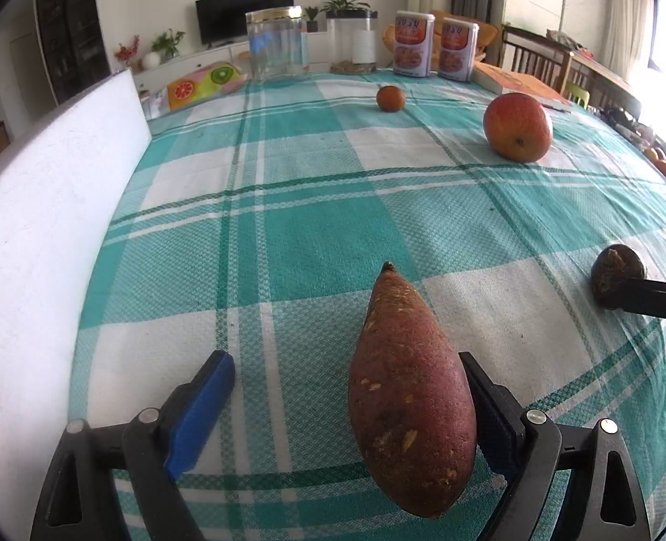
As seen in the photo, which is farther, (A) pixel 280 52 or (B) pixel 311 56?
(B) pixel 311 56

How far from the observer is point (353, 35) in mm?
348

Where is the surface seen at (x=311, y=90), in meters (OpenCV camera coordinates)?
(-0.029, -0.241, 0.336)

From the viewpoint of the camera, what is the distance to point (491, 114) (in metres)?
0.20

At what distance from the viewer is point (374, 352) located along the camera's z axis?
85 millimetres

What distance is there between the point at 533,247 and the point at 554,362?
0.08 metres

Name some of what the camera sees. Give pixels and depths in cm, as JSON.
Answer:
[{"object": "sweet potato", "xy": [409, 402], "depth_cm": 6.9}]

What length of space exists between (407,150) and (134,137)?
0.906ft

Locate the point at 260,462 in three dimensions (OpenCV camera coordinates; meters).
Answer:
(-0.028, 0.072, 0.090)

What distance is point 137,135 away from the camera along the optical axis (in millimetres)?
239

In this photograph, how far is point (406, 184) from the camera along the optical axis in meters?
0.19

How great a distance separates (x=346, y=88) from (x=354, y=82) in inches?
1.37

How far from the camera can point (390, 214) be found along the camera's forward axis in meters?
0.17

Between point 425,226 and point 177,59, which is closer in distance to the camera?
point 425,226

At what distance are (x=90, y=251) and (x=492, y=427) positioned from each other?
242 mm

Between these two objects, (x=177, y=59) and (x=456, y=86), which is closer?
(x=456, y=86)

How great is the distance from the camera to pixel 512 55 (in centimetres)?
145.4

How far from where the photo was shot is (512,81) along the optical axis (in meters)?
0.38
